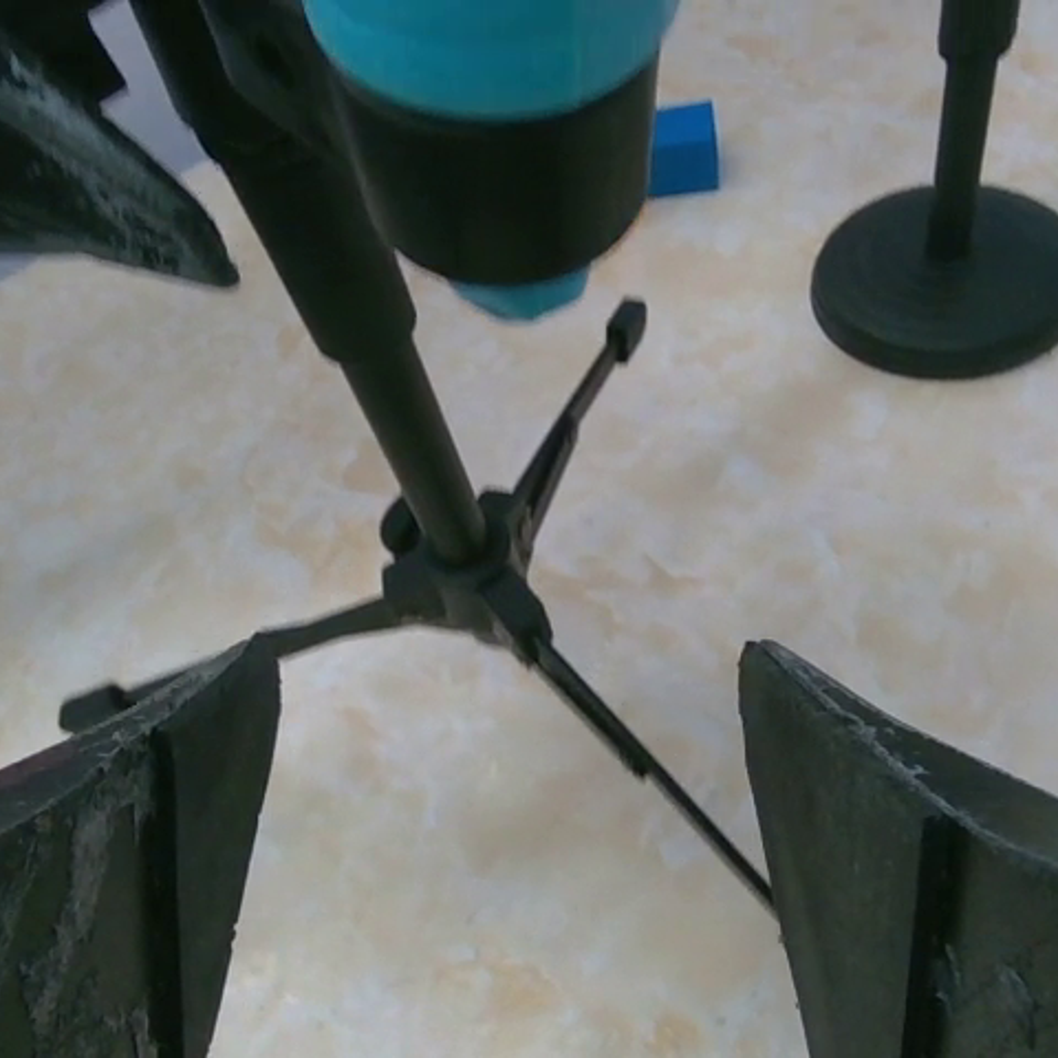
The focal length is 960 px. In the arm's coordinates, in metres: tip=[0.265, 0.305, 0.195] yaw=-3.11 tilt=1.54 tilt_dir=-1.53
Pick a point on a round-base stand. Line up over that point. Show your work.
Round-base stand: pixel (957, 318)
Where the gripper would land: (647, 966)
Error right in the image ≈ 0.147 m
Error up in the image ≈ 0.228 m
Image right, in the arm's axes = (cos(yaw), sin(yaw)) = (cos(-3.11), sin(-3.11)) = (-1.000, -0.032)
Image up, in the arm's axes = (-sin(yaw), cos(yaw)) = (0.032, -1.000)
Move = error right × image right + error up × image up = 0.147 × (-1.000, -0.032) + 0.228 × (0.032, -1.000) = (-0.140, -0.233) m
Goal = tip + move = (0.265, 0.305) + (-0.140, -0.233) = (0.125, 0.072) m
Length of the move = √((-0.140)² + (-0.233)²) = 0.272 m
Lined up before moving (within 0.02 m)? 0.272 ≥ 0.02, so no
